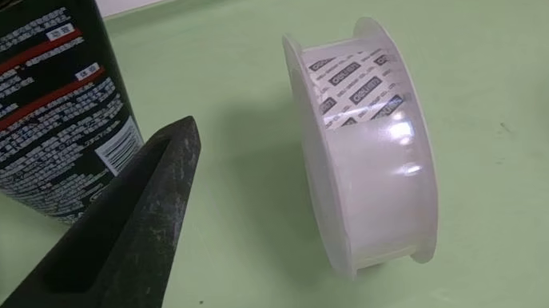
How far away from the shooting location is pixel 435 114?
0.922 feet

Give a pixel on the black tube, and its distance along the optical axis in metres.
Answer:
[8, 115], 0.188 metres

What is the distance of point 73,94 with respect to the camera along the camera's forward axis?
0.196 m

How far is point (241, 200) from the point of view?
10.57 inches

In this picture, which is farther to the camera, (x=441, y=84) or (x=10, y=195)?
(x=441, y=84)

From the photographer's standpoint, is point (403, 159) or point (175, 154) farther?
point (403, 159)

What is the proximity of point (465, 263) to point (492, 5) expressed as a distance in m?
0.173

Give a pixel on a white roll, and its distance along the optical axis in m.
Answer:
[364, 154], 0.168 m

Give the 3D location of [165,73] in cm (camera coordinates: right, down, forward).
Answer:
(-6.2, -4.7, 31.1)

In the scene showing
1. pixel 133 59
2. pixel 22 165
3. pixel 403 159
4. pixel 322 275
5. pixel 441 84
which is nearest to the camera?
pixel 403 159

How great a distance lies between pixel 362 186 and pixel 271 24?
0.182m

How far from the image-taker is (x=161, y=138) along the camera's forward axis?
0.115 meters

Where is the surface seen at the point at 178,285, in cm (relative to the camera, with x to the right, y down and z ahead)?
(-4.4, 6.2, 25.1)

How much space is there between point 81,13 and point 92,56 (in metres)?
0.016

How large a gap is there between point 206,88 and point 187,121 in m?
0.183

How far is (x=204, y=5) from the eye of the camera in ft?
1.088

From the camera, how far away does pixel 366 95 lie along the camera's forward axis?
173 mm

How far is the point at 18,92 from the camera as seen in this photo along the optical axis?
186 mm

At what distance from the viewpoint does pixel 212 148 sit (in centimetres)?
28.5
